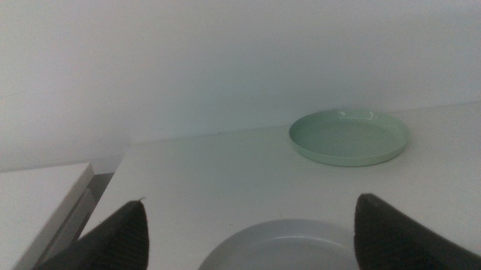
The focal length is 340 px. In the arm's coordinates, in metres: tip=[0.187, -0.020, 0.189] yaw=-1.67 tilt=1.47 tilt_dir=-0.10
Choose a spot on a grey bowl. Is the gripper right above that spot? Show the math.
Grey bowl: at (286, 251)
Where the gripper would land: below the picture
Offset right in the picture ~ 0.032 m
Offset up in the picture ~ 0.181 m
Picture right, in the arm's axes = (cos(yaw), sin(yaw)) = (cos(-1.67), sin(-1.67)) = (-0.099, -0.995)
Picture up, in the arm's axes = (-sin(yaw), cos(yaw)) = (0.995, -0.099)
Move = offset right * picture right + offset up * picture up = 0.032 * (-0.099, -0.995) + 0.181 * (0.995, -0.099) = (0.177, -0.050) m
Target = tip + move = (0.187, -0.020) + (0.177, -0.050) = (0.364, -0.070) m
Distance to move = sqrt(0.177**2 + (-0.050)**2) = 0.184 m
Lined up (within 0.02 m)? 0.184 >= 0.02, so no
